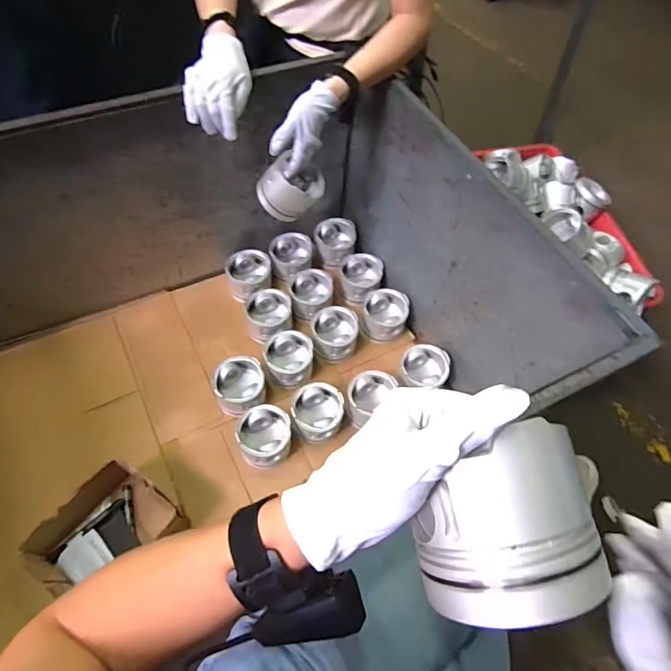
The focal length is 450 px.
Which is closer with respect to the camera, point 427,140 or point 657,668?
point 657,668

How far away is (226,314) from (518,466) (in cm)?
90.0

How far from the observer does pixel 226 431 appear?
3.035 feet

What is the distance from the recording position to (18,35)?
905 millimetres

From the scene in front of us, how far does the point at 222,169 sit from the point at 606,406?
109.8 centimetres

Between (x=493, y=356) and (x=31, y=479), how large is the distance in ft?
2.934

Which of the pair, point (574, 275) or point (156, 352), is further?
point (156, 352)

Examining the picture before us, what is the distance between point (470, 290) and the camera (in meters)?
0.806

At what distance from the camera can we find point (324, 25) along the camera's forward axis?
845mm

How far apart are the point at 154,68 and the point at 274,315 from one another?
0.726 metres

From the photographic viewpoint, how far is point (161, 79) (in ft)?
3.830

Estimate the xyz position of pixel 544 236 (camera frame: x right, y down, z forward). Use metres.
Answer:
(0.289, -0.137, 0.616)

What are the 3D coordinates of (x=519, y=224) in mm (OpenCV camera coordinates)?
(267, -161, 649)

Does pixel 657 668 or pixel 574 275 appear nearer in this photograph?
pixel 657 668

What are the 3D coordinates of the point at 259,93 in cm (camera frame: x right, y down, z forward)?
(-13.6, -43.2, 79.8)

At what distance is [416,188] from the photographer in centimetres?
83.4

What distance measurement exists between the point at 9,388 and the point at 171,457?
35.9cm

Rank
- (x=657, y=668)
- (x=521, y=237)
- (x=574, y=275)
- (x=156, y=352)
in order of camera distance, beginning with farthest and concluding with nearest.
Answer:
(x=156, y=352) > (x=521, y=237) > (x=574, y=275) > (x=657, y=668)

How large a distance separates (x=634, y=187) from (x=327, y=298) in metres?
1.995

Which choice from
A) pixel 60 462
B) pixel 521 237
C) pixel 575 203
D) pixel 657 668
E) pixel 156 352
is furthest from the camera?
pixel 575 203

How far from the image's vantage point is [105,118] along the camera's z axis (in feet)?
2.446

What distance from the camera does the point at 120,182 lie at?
2.776 feet

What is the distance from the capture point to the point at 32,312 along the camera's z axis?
0.979m
